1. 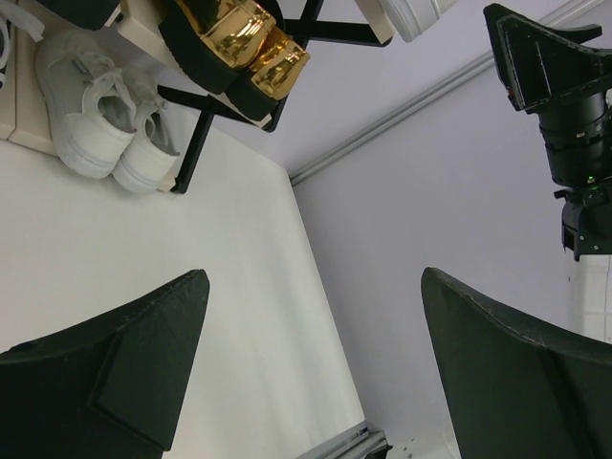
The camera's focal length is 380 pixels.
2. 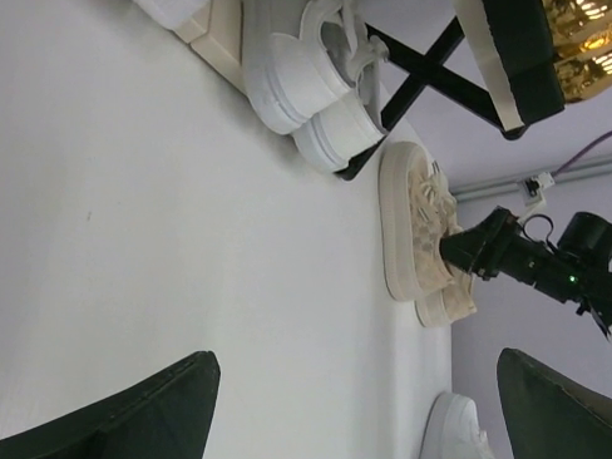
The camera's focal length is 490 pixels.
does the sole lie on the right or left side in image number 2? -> right
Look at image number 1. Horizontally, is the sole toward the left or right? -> left
